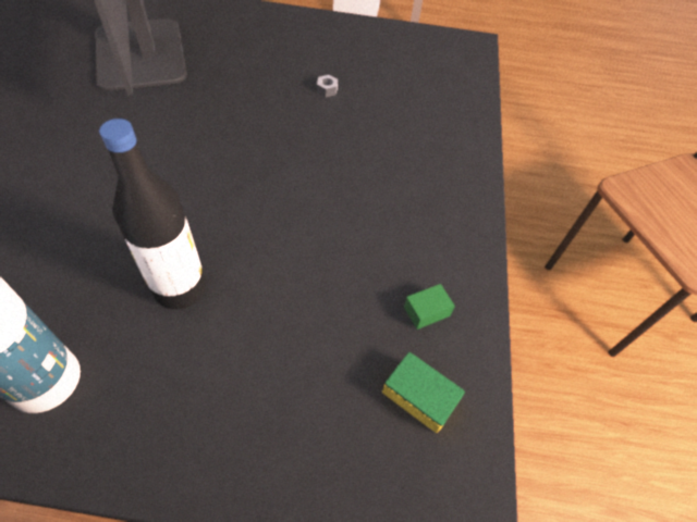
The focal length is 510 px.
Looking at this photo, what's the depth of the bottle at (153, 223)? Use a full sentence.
Relative to the camera, the bottle at (153, 223) sits at a depth of 57.7 centimeters.
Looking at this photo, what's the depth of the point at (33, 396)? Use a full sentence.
Relative to the camera, the point at (33, 396) sits at a depth of 60.2 centimeters.
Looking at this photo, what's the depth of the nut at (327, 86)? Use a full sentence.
Relative to the camera, the nut at (327, 86) sits at a depth of 100.4 centimeters.
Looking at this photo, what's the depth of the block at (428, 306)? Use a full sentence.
Relative to the camera, the block at (428, 306) sits at a depth of 72.7 centimeters.
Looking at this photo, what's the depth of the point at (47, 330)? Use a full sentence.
Relative to the camera, the point at (47, 330) sits at a depth of 59.7 centimeters.
